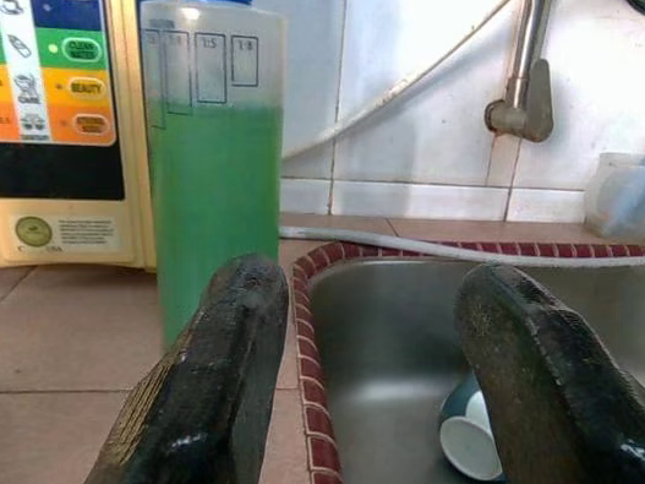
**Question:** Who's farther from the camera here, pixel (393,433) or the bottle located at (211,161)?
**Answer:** pixel (393,433)

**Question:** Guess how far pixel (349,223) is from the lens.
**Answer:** 47.3 centimeters

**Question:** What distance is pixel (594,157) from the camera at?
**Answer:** 50.2 centimeters

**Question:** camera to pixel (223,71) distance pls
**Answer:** 19.2 centimeters

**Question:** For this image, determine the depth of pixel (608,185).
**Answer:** 46.7 centimeters

